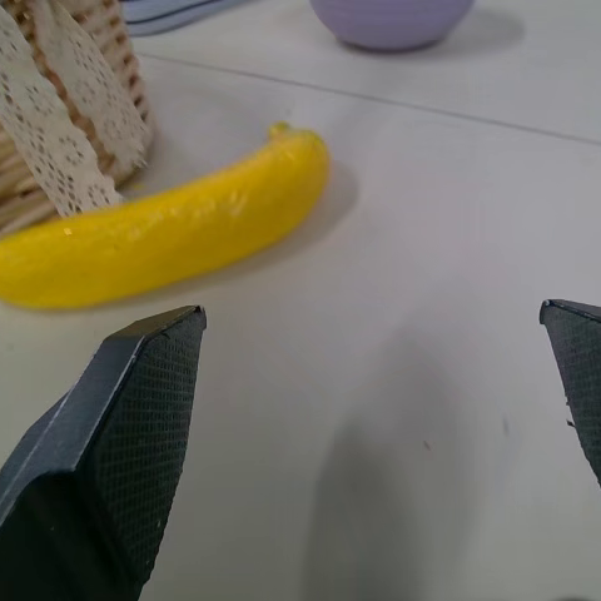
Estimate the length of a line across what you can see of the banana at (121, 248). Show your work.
Real size ~ 13.7 cm
Edges: (1, 299), (328, 162)
Apparent size = sqrt((328 - 1)**2 + (299 - 162)**2) = 355 px
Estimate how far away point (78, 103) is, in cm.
19.8
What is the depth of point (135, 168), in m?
0.246
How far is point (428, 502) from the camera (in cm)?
12.5
